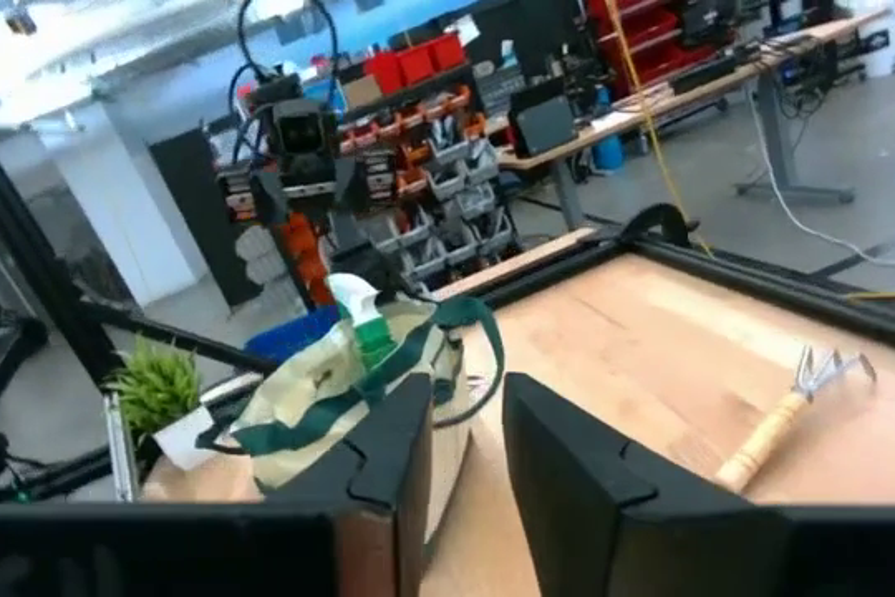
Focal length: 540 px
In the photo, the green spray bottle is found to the left of the gripper.
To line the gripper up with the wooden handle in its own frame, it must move 16.5 centimetres down.
